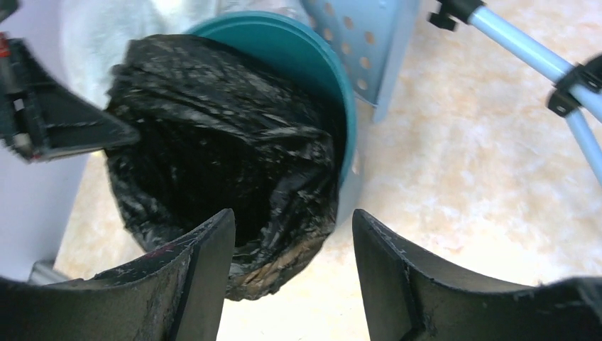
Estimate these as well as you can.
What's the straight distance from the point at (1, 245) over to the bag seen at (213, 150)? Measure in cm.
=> 71.3
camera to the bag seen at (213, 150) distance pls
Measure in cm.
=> 29.4
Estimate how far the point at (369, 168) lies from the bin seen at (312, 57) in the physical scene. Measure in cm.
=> 25.6
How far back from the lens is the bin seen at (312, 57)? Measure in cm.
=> 29.3
